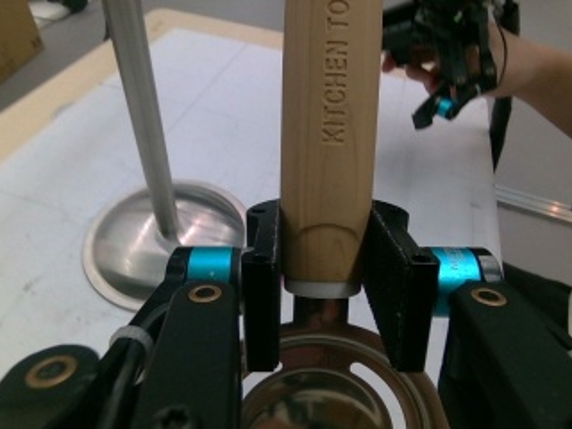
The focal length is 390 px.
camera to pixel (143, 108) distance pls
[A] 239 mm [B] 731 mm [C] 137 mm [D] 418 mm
A

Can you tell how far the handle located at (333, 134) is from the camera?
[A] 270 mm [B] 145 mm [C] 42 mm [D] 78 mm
D

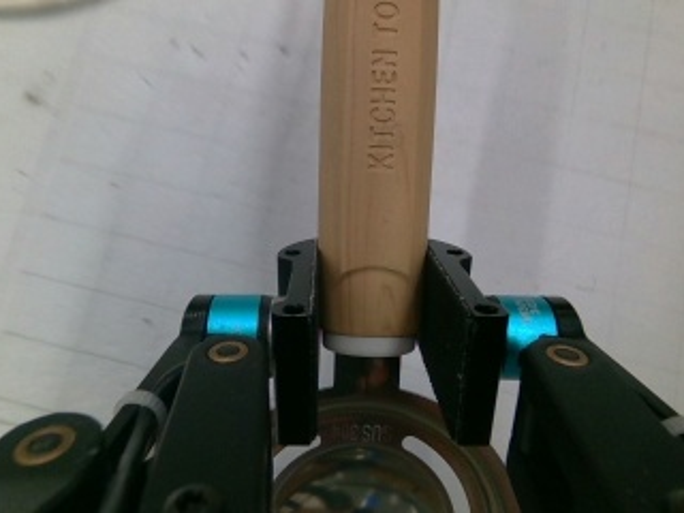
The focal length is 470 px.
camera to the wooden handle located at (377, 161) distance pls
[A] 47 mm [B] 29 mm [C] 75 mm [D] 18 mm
C

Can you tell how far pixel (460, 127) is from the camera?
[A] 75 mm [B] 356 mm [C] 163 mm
C

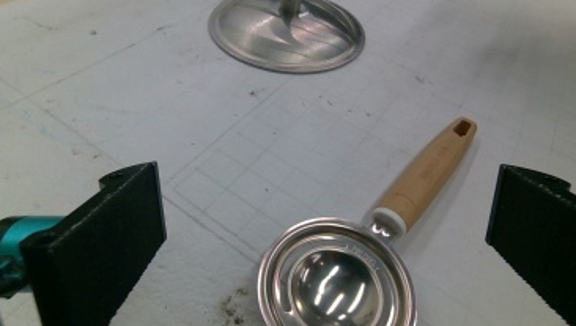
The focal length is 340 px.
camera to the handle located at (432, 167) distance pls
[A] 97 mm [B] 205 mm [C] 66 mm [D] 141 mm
B

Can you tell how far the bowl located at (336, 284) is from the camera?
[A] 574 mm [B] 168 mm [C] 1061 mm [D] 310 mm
B

